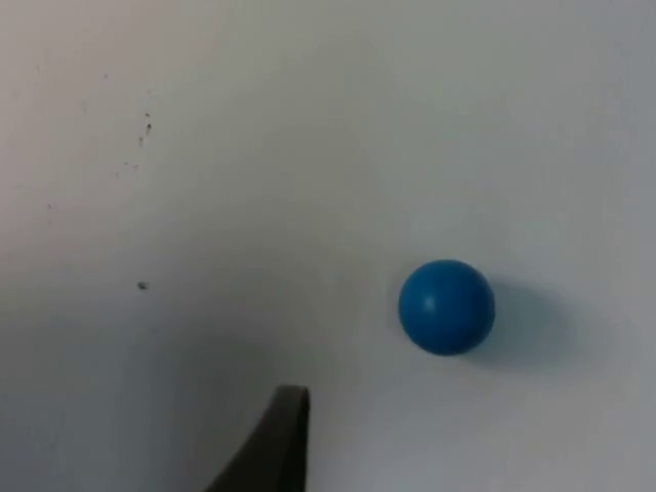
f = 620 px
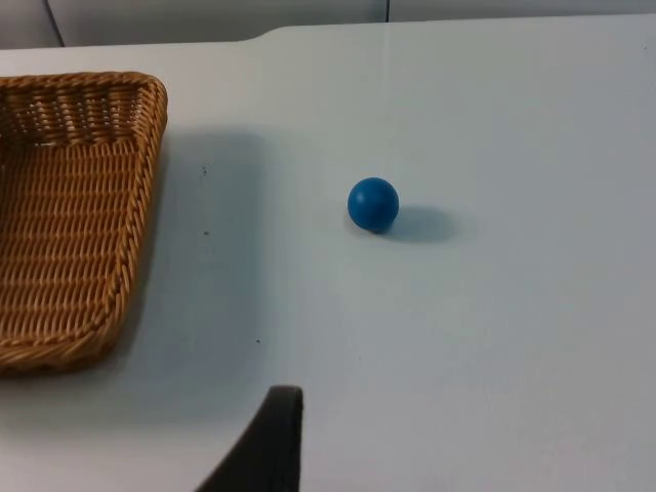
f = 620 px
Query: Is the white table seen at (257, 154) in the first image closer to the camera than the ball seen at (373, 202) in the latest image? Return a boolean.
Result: True
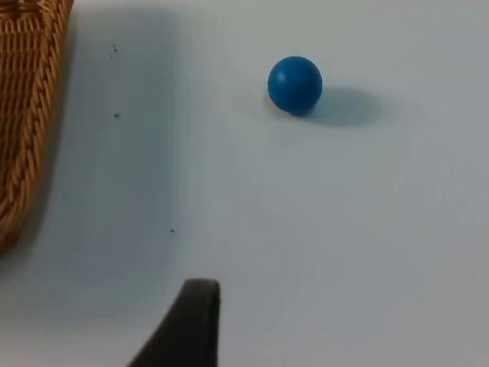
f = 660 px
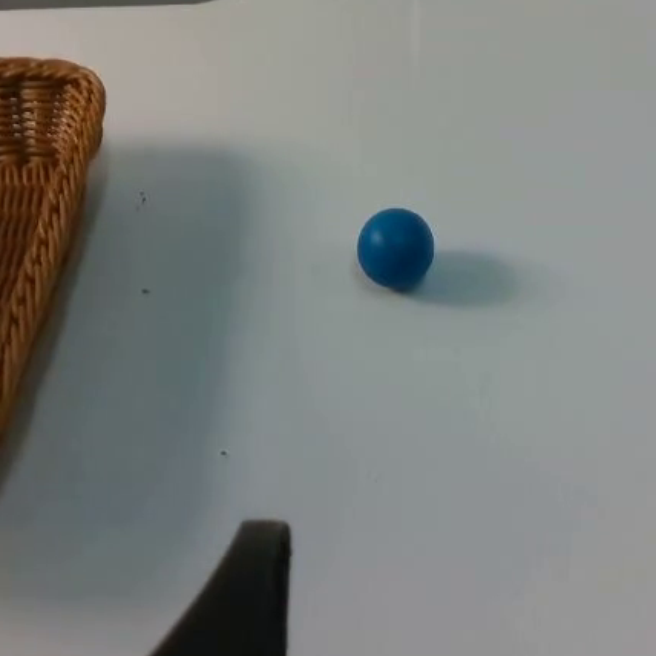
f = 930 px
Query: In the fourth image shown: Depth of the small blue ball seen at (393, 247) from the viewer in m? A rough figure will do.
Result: 0.50 metres
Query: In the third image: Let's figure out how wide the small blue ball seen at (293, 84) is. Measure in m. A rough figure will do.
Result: 0.04 metres
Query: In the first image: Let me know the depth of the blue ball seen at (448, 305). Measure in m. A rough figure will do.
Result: 0.26 metres
